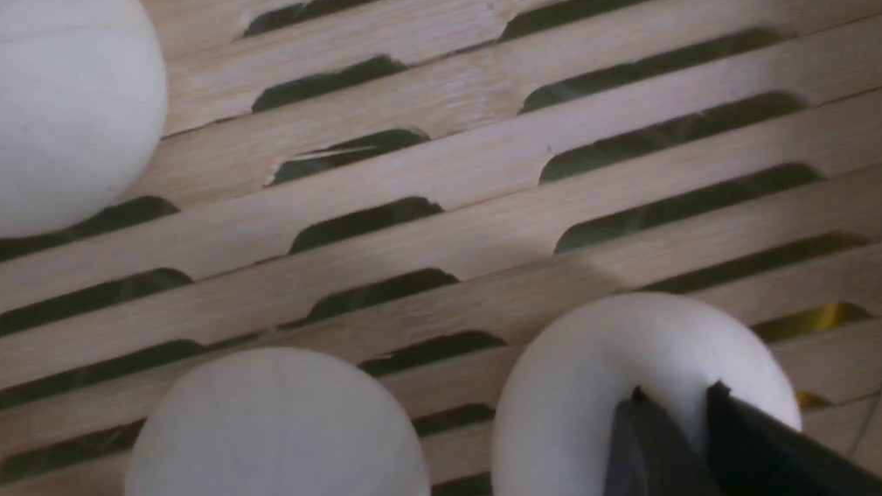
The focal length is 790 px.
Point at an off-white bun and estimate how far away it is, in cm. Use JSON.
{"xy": [281, 483], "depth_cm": 11.6}
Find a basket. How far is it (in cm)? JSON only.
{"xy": [502, 129], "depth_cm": 15.4}
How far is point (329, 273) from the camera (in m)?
0.15
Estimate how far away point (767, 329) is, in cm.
15.5
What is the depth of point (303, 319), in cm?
15.5
